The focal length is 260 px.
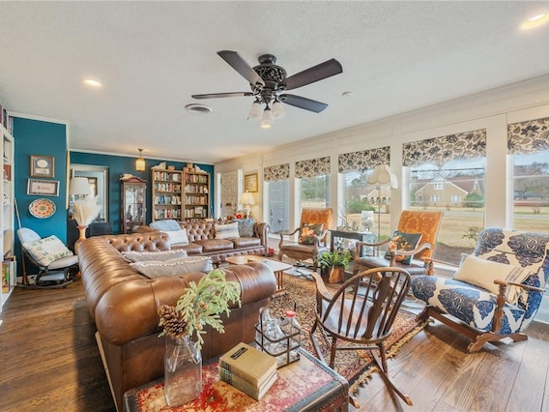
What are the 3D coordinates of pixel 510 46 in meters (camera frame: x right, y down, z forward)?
(1.94, -1.31, 2.20)

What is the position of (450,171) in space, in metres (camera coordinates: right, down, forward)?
(2.39, -0.47, 3.60)

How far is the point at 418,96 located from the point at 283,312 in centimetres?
300

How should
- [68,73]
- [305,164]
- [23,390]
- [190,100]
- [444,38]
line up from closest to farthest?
[23,390]
[444,38]
[68,73]
[190,100]
[305,164]

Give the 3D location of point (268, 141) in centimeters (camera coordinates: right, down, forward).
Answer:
(-15, -136, 544)

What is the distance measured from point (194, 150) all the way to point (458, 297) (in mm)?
5632

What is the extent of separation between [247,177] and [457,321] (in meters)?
5.30

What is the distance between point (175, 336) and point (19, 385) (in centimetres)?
161

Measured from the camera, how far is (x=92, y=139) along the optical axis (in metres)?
5.04

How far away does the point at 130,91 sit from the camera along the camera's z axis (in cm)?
287

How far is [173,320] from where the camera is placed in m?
1.01

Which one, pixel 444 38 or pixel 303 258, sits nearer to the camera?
pixel 444 38

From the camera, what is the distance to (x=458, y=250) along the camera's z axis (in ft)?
11.7

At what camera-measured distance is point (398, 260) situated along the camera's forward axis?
3.41 metres

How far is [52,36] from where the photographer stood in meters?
1.89

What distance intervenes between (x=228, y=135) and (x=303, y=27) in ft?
10.5

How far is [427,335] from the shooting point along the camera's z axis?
8.00ft

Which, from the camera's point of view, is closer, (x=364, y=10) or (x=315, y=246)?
(x=364, y=10)

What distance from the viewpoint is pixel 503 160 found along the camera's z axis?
3.08 metres

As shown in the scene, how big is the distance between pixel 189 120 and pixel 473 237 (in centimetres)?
428

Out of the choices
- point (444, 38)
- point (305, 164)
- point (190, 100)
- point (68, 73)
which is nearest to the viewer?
point (444, 38)

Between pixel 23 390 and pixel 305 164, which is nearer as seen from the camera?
pixel 23 390

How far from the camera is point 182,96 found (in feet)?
9.97
